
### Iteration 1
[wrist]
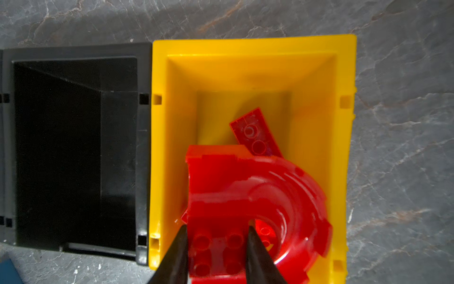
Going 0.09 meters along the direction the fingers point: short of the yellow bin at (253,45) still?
No

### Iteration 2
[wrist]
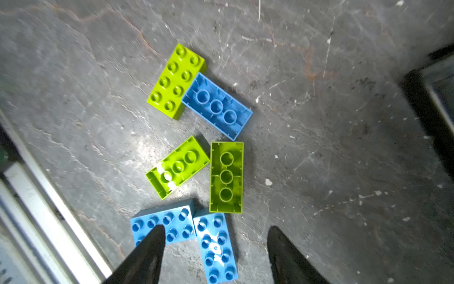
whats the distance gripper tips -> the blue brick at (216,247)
0.078 meters in a straight line.
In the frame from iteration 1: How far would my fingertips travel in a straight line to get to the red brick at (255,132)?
Around 0.087 meters to the red brick at (255,132).
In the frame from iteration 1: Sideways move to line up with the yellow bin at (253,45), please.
Looks like 0.022 meters to the right.
